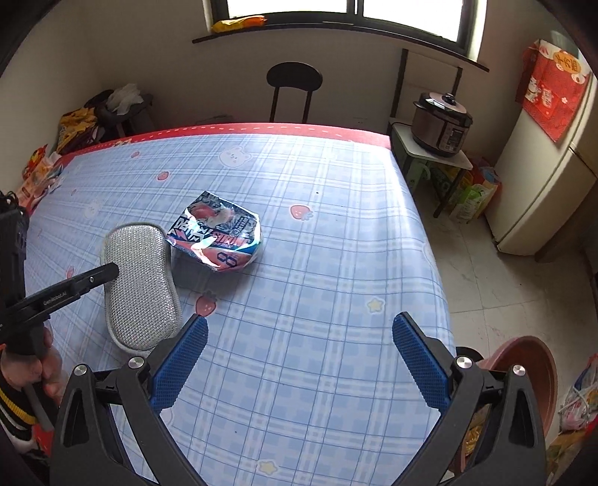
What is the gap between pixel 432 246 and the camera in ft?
3.64

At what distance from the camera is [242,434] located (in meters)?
0.15

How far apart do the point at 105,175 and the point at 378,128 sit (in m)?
1.34

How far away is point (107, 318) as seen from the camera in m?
0.17

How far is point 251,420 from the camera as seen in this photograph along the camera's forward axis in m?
0.16

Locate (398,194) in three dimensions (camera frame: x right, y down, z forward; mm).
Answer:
(136, -73, 283)

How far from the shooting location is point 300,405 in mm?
171

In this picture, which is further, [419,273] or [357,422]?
[419,273]

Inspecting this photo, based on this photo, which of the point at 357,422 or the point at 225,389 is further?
the point at 225,389

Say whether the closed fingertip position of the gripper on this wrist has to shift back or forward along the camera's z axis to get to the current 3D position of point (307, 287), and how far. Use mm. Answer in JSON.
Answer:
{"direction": "forward", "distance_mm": 105}

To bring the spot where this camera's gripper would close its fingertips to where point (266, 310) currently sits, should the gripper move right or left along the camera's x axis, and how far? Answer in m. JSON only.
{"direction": "left", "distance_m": 0.032}

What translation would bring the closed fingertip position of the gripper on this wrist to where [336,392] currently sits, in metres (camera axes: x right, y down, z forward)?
(0.034, 0.091, 0.044)

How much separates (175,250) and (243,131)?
0.29 m

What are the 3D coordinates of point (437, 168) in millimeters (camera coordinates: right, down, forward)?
(869, -494, 1171)

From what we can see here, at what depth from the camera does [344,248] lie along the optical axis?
10.13 inches

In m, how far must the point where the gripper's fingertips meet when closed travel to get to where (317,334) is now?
0.09

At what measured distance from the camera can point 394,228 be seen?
9.92 inches

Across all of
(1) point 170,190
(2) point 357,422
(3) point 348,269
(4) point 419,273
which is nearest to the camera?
(2) point 357,422

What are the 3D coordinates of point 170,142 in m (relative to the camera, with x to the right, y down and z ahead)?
(-0.284, -0.237, 0.420)

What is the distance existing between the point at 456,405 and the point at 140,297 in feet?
0.84

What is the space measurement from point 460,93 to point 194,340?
1.53m

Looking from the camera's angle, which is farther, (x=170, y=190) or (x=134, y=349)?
(x=170, y=190)

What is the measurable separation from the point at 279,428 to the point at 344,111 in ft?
4.45

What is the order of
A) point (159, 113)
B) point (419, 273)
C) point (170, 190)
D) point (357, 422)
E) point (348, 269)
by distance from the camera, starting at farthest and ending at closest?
1. point (159, 113)
2. point (170, 190)
3. point (348, 269)
4. point (419, 273)
5. point (357, 422)

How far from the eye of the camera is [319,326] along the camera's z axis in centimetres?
21.1

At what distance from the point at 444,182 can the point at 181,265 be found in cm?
140.4

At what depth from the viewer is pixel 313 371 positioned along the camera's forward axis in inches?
7.38
